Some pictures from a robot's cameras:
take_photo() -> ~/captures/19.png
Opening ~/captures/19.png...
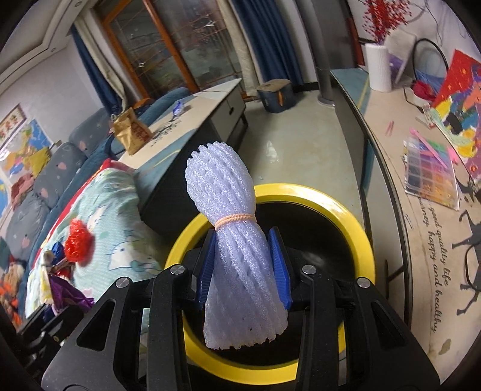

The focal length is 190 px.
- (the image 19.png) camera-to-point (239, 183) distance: 127 millimetres.
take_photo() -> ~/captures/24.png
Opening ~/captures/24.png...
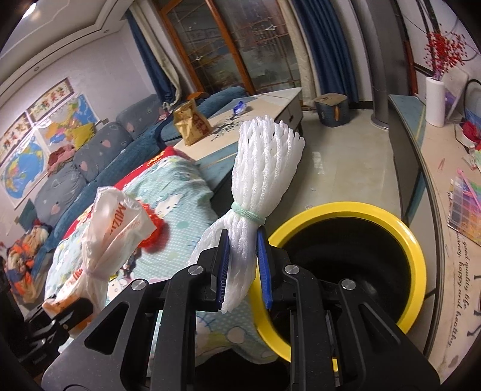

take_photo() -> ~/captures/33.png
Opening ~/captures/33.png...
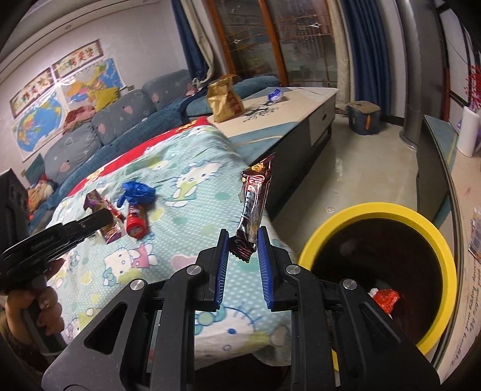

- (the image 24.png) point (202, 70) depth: 2297 millimetres.
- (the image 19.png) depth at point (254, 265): 93 millimetres.
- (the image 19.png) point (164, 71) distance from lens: 1983 millimetres.
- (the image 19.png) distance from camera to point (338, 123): 1145 millimetres.
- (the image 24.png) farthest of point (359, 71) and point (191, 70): Point (191, 70).
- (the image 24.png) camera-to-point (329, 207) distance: 297 millimetres.
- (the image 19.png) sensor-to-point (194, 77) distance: 2057 millimetres.
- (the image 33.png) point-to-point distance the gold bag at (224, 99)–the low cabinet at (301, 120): 446 millimetres.
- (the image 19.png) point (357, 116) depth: 454 millimetres.
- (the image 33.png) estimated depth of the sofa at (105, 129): 1932 millimetres.
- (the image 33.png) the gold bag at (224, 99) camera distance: 953 millimetres.
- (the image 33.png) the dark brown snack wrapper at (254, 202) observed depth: 126 millimetres.
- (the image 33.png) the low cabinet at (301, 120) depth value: 796 millimetres.
